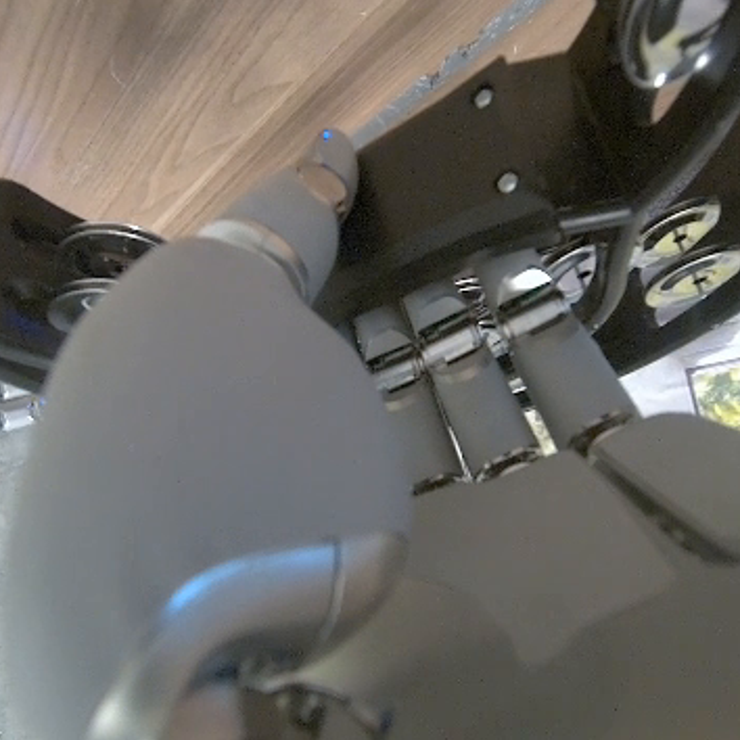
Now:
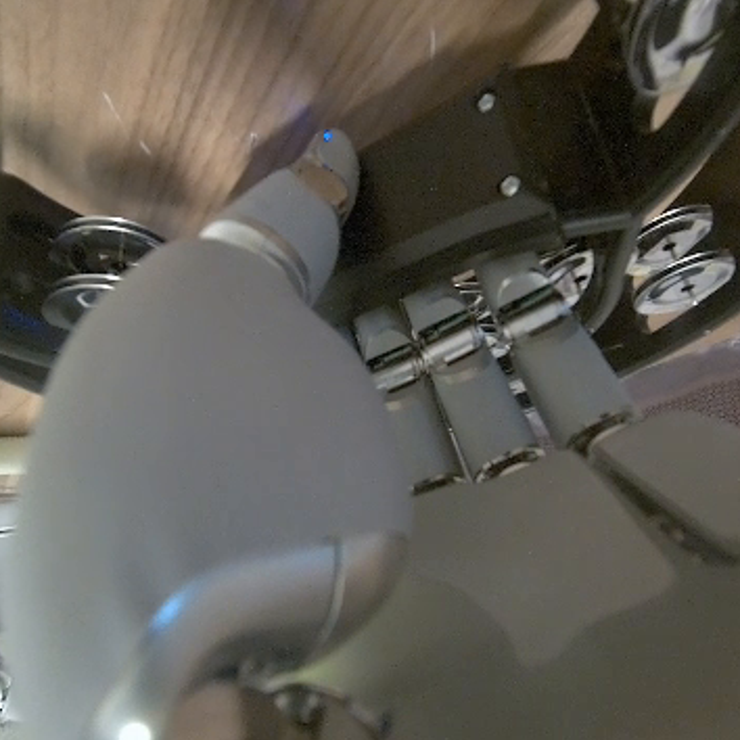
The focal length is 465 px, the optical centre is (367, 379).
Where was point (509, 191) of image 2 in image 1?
moved
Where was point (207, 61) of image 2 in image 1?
out of view
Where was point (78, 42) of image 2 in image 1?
out of view
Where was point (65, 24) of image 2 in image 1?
out of view
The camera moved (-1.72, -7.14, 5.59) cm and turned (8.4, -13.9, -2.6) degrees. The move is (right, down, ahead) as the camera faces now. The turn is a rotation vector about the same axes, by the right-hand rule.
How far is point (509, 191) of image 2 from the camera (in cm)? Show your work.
Same point in image 1: it moved, so can't triangulate
Estimated depth ≈ 10.4 cm
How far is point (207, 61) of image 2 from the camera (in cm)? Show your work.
Same point in image 1: out of view, so can't triangulate
Estimated depth ≈ 13.0 cm
